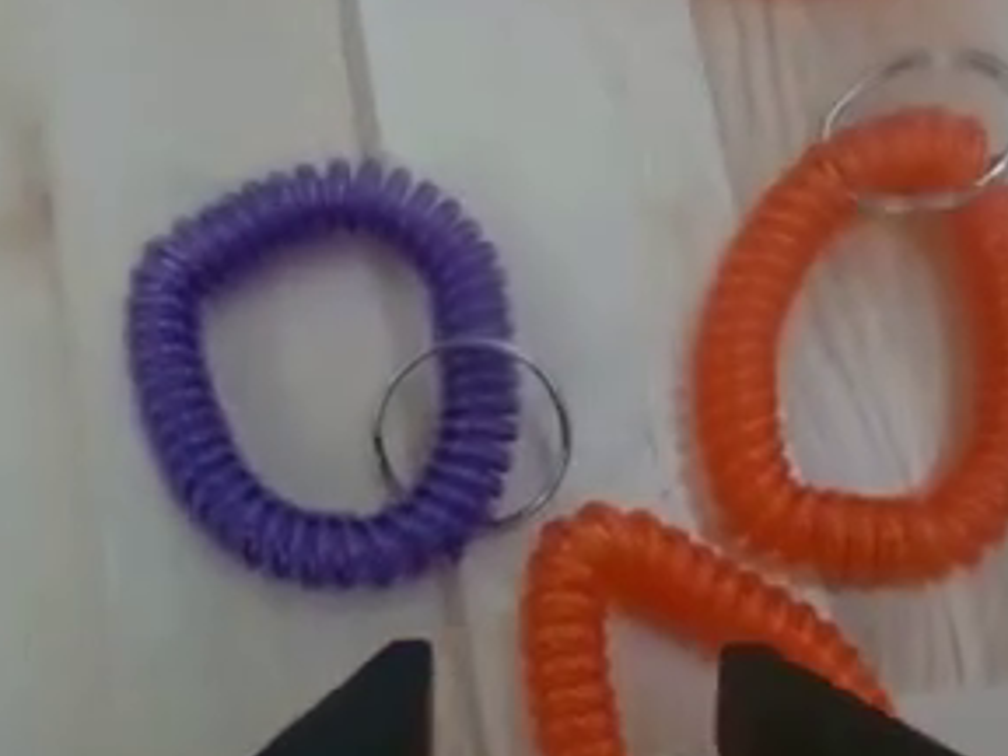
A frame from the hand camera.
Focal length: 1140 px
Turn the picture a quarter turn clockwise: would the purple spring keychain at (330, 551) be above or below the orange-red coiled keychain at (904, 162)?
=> above
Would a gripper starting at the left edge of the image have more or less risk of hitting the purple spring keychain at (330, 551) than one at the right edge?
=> more
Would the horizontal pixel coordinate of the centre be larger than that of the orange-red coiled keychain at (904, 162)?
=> no
